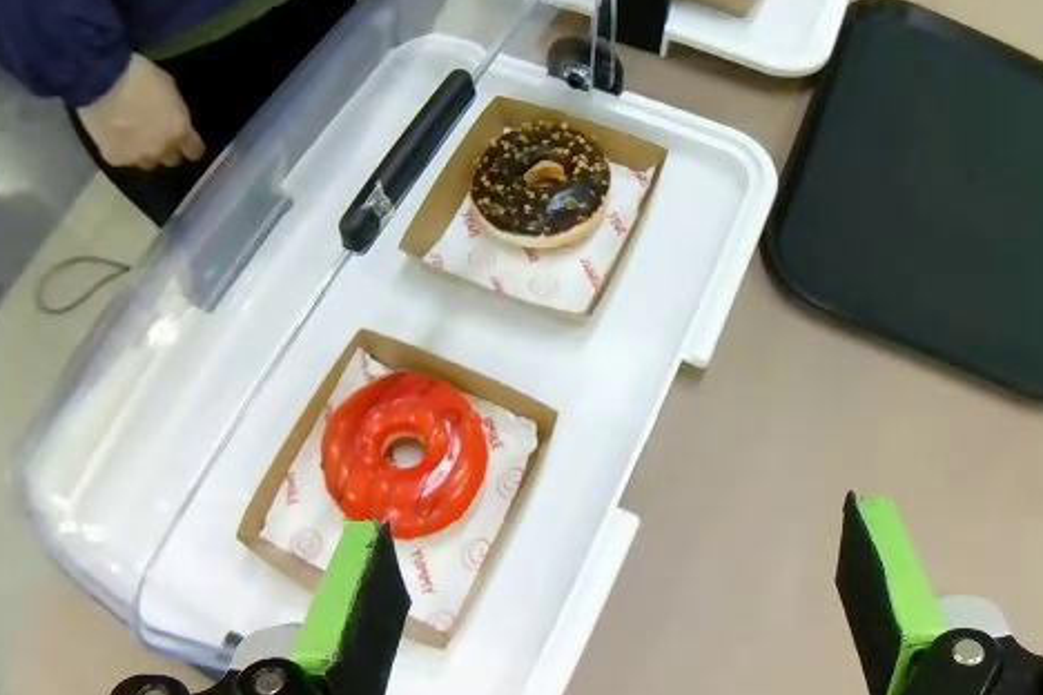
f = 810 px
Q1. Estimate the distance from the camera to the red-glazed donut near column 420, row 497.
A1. 40.8 centimetres

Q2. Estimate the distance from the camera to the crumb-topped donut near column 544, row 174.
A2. 54.0 centimetres

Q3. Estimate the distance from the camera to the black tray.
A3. 54.6 centimetres

